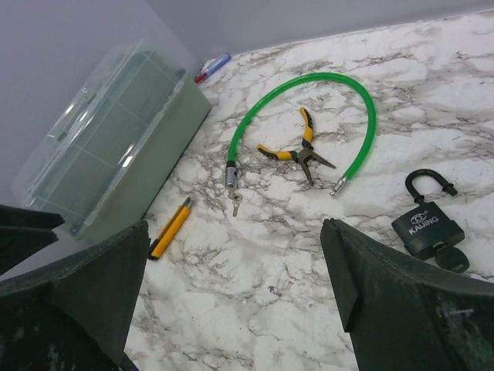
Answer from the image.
**How far is it from the fingertips to the black padlock? (in mm)**
260

